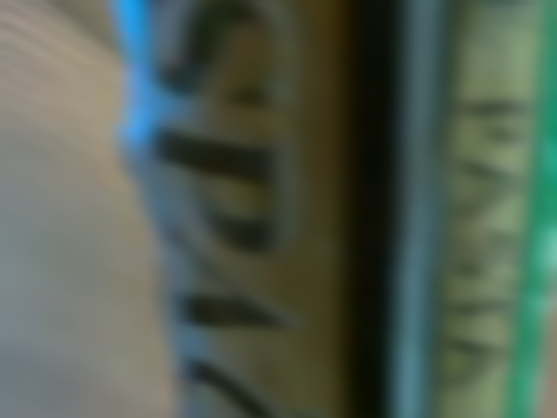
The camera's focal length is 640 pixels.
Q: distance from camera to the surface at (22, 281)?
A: about 26.2 centimetres
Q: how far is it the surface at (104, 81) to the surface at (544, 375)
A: about 43.7 centimetres
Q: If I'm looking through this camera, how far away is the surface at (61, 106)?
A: about 29.7 centimetres
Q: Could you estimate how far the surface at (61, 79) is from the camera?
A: about 30.1 centimetres
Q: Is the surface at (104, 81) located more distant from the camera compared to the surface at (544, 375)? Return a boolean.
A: false
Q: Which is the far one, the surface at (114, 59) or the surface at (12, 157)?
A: the surface at (114, 59)
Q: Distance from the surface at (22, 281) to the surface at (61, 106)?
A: about 8.2 centimetres
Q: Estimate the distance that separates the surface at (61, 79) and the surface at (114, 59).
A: about 3.3 centimetres
